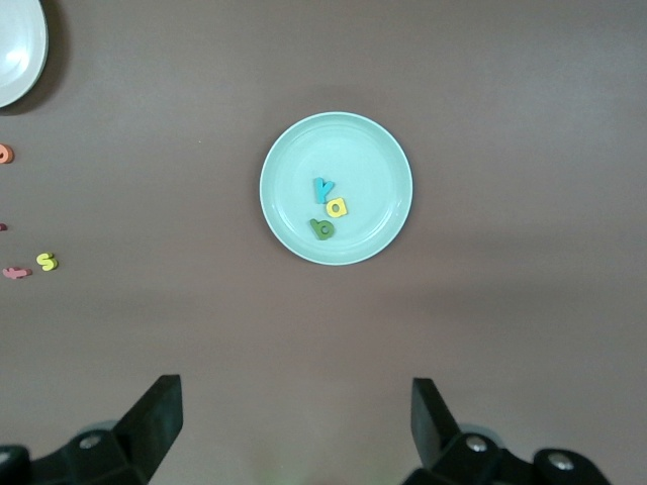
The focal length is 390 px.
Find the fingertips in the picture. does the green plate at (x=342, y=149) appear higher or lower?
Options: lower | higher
higher
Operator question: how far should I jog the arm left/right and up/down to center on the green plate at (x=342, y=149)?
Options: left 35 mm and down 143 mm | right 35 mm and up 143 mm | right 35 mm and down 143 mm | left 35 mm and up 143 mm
right 35 mm and up 143 mm
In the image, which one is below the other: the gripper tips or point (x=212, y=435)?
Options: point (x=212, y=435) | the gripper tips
point (x=212, y=435)
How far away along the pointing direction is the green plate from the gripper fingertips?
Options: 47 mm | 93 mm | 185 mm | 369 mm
369 mm
